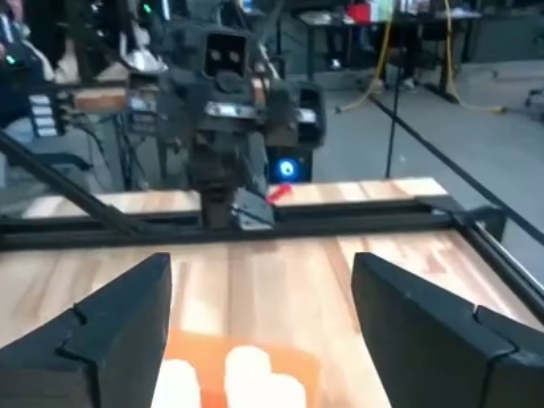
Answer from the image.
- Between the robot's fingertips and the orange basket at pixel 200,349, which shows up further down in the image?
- The orange basket at pixel 200,349 is further down in the image.
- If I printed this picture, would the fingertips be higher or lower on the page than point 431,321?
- In the picture, the fingertips appear higher than point 431,321.
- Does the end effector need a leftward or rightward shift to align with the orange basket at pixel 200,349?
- Pretty sure it's left.
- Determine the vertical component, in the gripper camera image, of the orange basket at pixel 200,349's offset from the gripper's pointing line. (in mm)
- I'd say 203 millimeters down.
